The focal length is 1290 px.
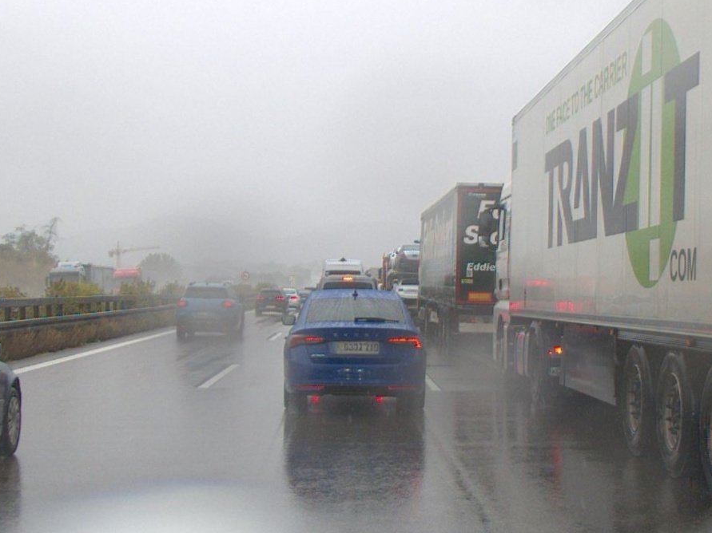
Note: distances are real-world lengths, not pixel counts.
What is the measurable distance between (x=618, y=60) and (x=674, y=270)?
118 inches

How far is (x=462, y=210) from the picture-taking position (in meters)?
31.2

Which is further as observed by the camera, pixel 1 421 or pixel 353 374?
pixel 353 374

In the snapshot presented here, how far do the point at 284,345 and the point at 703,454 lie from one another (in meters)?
9.14

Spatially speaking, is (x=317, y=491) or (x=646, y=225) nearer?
(x=646, y=225)

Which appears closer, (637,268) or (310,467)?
(637,268)

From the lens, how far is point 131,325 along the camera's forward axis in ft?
133

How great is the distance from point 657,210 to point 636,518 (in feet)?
16.9

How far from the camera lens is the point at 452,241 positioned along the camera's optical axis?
31.1m

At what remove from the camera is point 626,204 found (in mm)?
12250

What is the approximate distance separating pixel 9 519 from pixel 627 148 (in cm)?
654

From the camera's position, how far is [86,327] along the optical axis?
35.3 m

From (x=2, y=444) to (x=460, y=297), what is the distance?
67.5 feet

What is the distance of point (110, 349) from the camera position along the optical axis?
3116 centimetres

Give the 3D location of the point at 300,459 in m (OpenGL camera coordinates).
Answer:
(-0.64, -2.14, -14.95)

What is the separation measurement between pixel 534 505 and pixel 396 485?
54.3 feet

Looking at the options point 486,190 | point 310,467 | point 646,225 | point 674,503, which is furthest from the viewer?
point 486,190

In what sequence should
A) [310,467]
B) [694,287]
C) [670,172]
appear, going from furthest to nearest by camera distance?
[310,467], [670,172], [694,287]

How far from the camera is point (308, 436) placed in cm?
1492

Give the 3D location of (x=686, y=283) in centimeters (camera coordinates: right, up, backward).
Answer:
(254, -13, -988)

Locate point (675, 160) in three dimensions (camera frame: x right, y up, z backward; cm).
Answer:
(254, 80, -1024)

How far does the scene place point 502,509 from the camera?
3064 cm

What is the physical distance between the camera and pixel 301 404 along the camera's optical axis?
14929 mm
